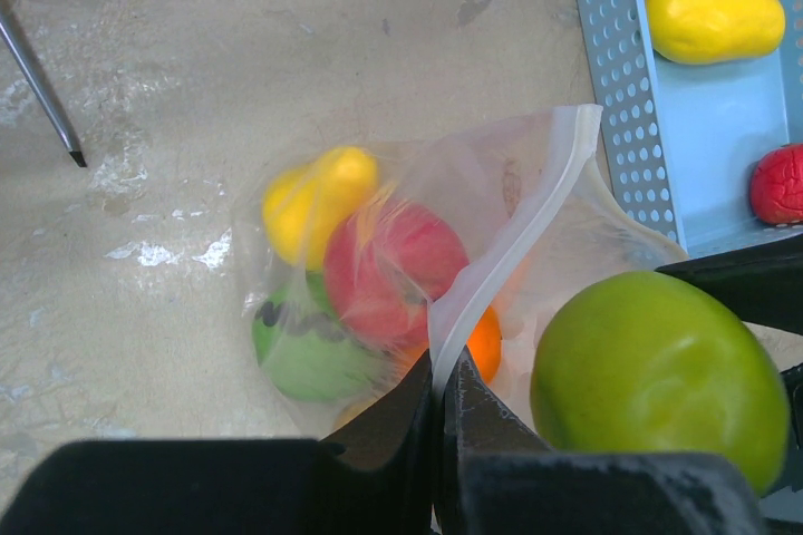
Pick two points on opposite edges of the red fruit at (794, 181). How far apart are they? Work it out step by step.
True size: about 6.6 cm
Endpoints: (791, 144), (799, 224)
Size in the image = sqrt((799 - 791)^2 + (224 - 144)^2) = 80 px
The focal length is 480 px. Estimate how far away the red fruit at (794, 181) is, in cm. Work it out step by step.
Depth = focal length * true size / size in the image = 480 * 6.6 / 80 = 39.6 cm
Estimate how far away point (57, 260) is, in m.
0.289
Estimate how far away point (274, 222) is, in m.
0.269
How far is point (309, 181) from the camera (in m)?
0.267
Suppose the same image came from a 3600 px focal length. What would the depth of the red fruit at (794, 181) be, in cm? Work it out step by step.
Depth = focal length * true size / size in the image = 3600 * 6.6 / 80 = 297.0 cm
